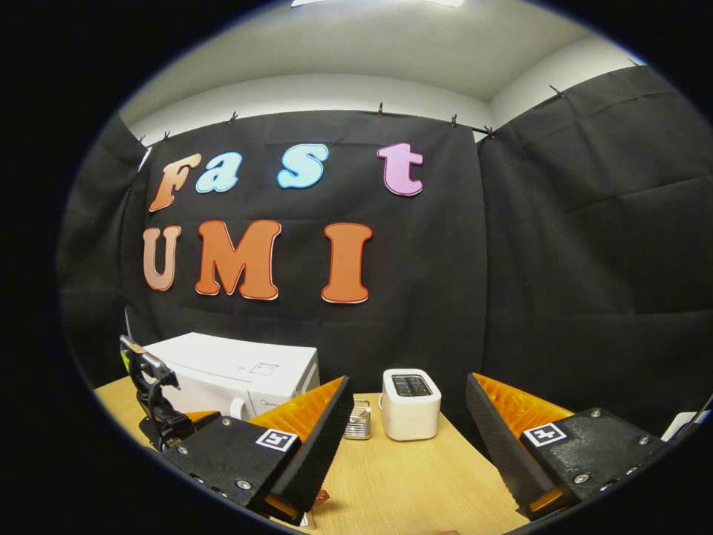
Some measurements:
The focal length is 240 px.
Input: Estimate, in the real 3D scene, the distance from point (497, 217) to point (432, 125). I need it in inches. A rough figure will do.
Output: 23 in
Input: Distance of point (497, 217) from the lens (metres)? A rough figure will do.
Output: 0.83 m
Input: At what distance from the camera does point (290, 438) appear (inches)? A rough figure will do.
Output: 3 in
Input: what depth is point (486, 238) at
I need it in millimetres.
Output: 860 mm
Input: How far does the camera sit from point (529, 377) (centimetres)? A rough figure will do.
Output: 54 cm
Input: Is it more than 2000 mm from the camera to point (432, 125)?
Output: nope
